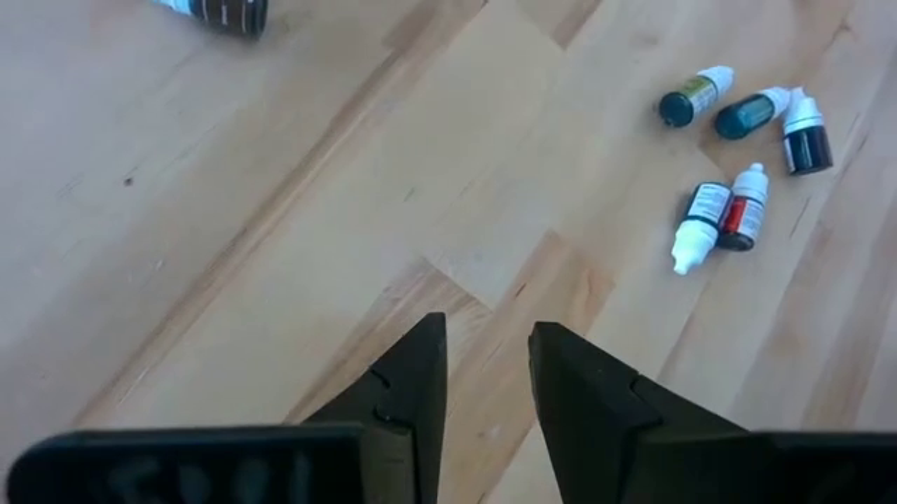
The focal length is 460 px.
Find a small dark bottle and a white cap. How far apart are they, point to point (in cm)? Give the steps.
Small dark bottle: pixel (808, 151), depth: about 24.8 cm
White cap: pixel (695, 235), depth: about 21.6 cm
Gap in the image plane: about 9.3 cm
Depth gap = 24.8 - 21.6 = 3.2 cm
Straight-line distance = sqrt(gap in the image plane^2 + depth gap^2) = sqrt(9.3^2 + 3.2^2) = 9.8 cm
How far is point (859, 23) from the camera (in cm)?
29.5
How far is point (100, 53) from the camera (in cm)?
16.5
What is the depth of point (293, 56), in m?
0.185
